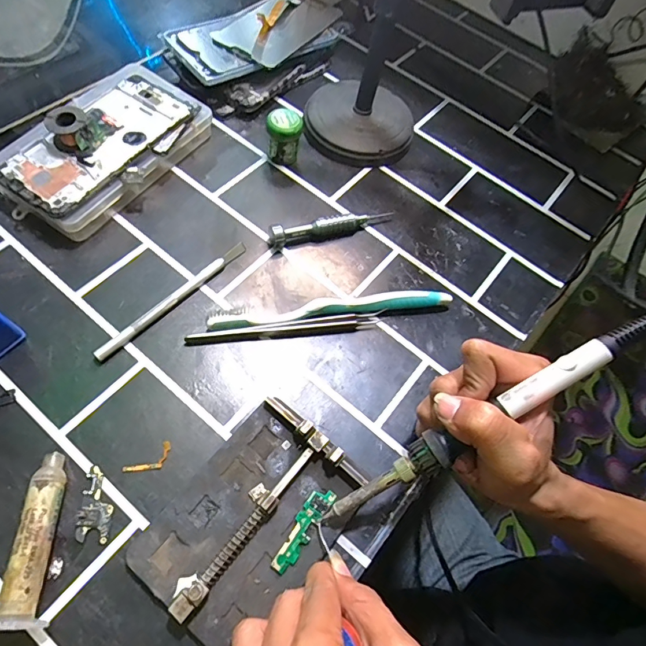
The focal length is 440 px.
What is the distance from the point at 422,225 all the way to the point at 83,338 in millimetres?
292

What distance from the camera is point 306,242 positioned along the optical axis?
36.8 cm

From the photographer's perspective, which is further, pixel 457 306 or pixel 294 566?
pixel 457 306

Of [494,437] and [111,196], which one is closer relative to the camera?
[494,437]

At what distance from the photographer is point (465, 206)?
0.419 m

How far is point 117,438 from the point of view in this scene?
0.890ft

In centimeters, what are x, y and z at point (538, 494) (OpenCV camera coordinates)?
(12.8, 10.2, 26.7)

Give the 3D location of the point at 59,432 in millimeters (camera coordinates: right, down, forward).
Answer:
(-168, 70, 267)

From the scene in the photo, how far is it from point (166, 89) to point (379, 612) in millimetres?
427

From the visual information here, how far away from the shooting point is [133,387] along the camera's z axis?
290 mm

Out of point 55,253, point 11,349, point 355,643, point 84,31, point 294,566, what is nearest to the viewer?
point 355,643

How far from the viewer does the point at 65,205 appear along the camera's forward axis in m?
0.317

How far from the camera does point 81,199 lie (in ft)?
1.059

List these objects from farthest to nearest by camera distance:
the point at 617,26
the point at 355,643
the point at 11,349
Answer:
the point at 617,26, the point at 11,349, the point at 355,643

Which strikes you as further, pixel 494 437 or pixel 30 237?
pixel 30 237

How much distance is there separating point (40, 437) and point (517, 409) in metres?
0.283

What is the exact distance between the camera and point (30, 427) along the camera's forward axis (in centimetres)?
26.6

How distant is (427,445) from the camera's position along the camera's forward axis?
0.241m

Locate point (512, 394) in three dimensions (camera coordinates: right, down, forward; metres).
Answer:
(0.100, 0.038, 0.238)

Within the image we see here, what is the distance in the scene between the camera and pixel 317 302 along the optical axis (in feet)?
1.084

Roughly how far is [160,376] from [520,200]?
0.367m

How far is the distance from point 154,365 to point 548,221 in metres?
0.375

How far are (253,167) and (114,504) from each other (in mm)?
302
